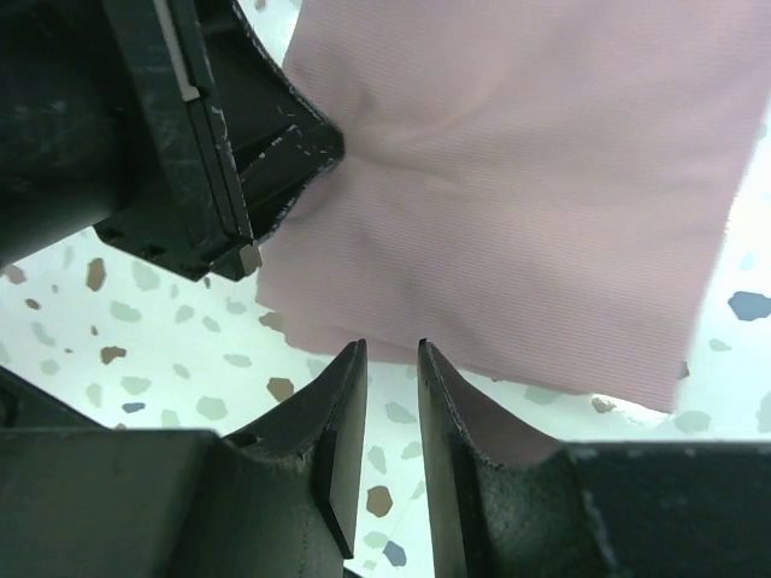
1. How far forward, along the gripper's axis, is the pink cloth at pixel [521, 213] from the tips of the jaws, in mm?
In the pointing direction, the distance still to close between the jaws and the pink cloth at pixel [521, 213] is 78 millimeters.
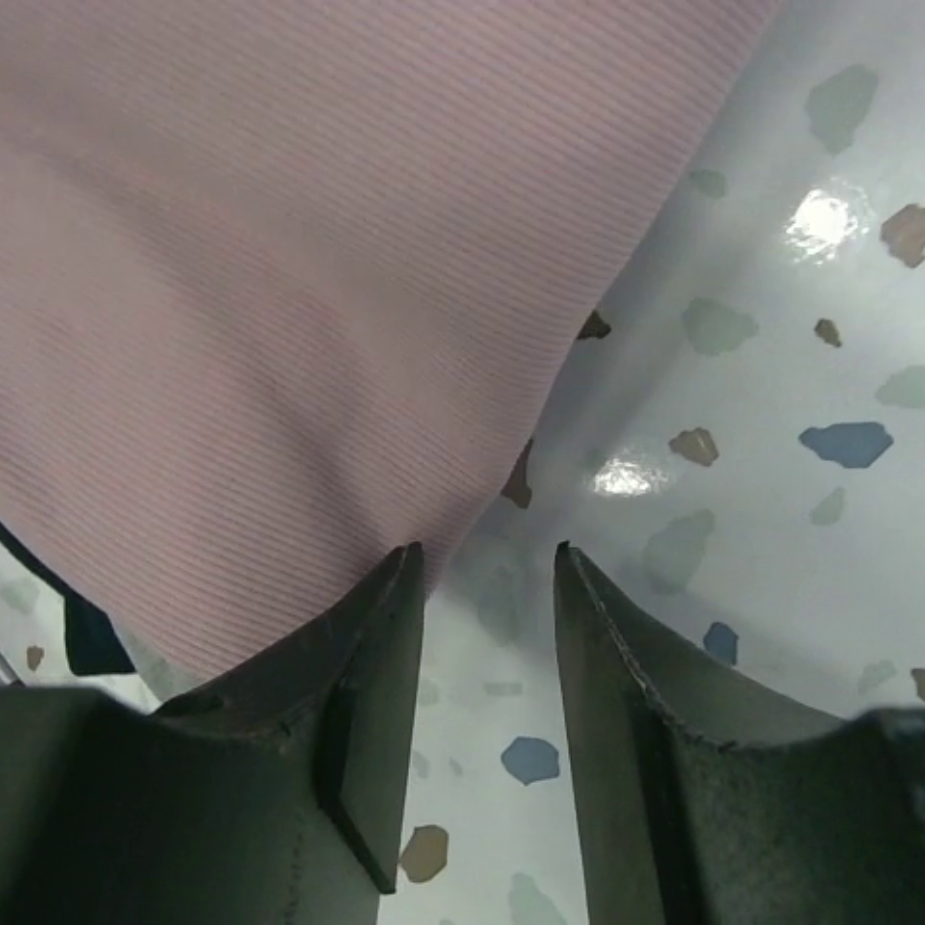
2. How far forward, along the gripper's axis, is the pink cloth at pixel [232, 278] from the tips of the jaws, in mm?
In the pointing direction, the distance still to close between the jaws and the pink cloth at pixel [232, 278] is 40 millimeters.
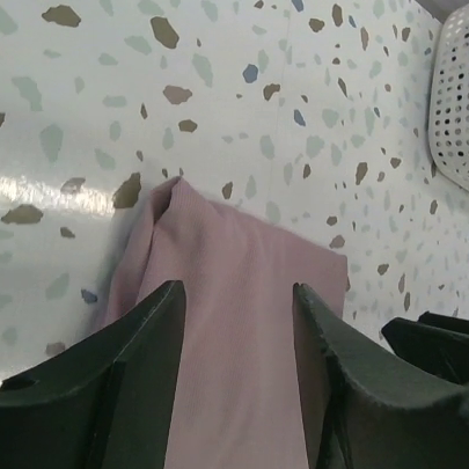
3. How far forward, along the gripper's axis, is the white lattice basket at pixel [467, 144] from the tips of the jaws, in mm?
In the pointing direction, the distance still to close between the jaws and the white lattice basket at pixel [467, 144] is 269 millimeters.
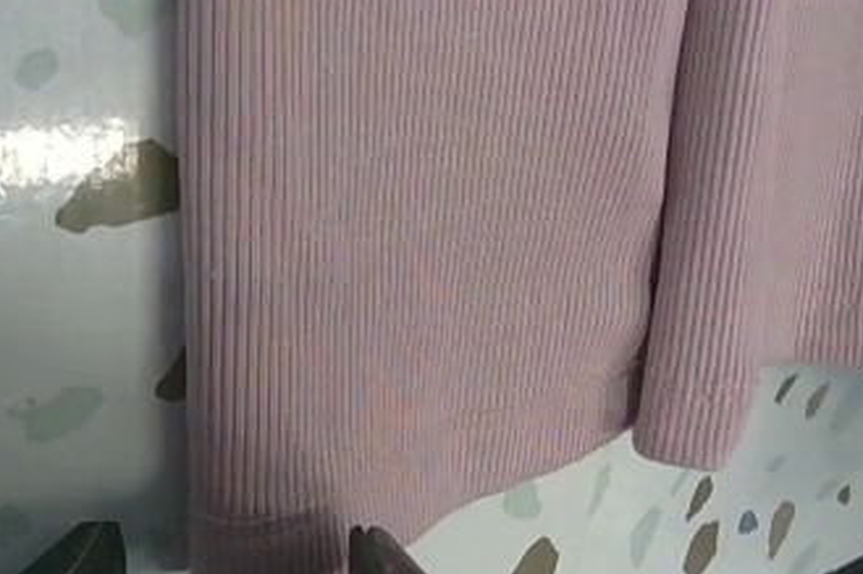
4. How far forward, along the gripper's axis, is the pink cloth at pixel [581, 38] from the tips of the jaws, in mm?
In the pointing direction, the distance still to close between the jaws and the pink cloth at pixel [581, 38] is 61 millimeters.
